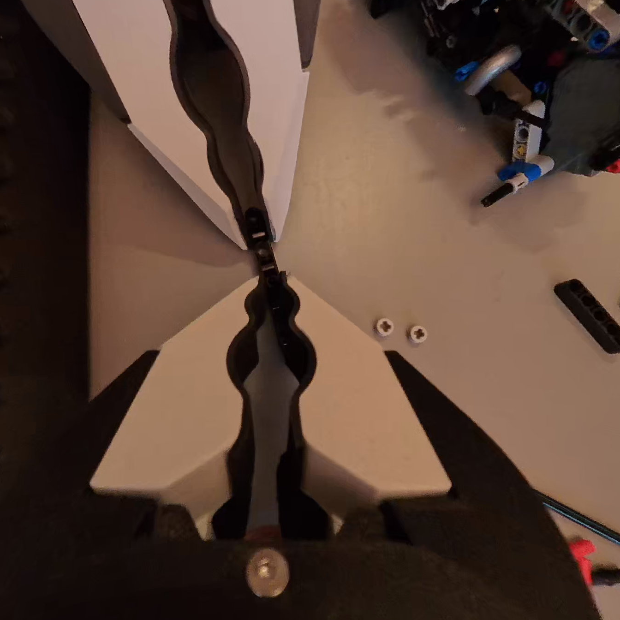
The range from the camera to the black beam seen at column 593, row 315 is 7.1 inches.
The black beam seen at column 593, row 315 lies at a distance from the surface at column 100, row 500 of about 8.0 inches.
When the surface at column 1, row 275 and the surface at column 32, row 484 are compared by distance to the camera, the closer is the surface at column 32, row 484.
